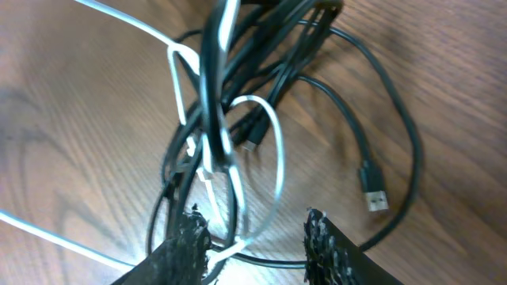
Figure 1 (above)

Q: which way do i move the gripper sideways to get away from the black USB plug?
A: left
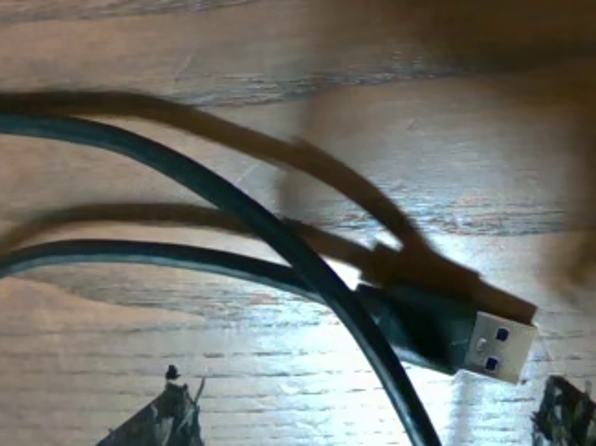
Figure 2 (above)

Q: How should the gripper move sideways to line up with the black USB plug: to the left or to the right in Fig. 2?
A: right
